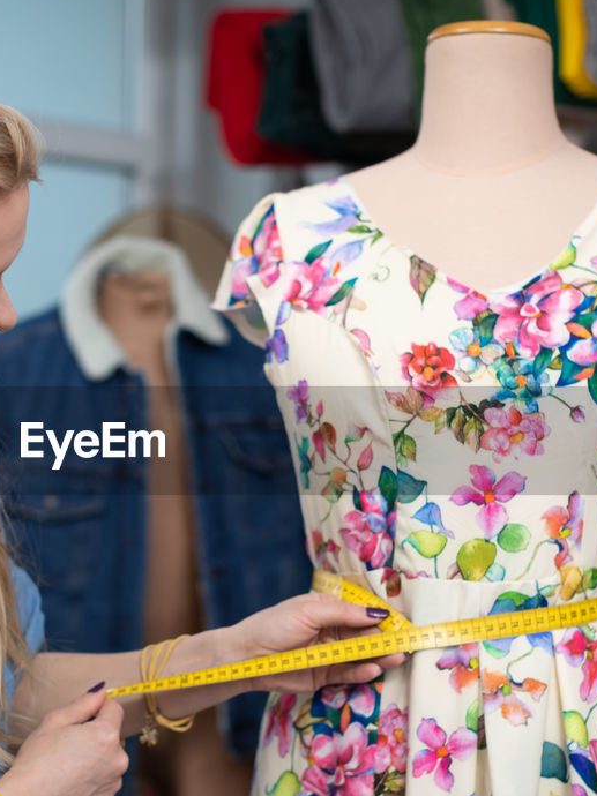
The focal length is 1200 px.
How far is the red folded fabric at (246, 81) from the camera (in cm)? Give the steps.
Edge pixels: (242, 7), (264, 165)
Actual size: about 34.9 cm
Size in the image = sqrt((264 - 242)^2 + (165 - 7)^2) = 160 px
Distance from the camera = focal length * actual size / size in the image = 1200 * 34.9 / 160 = 261.8 cm
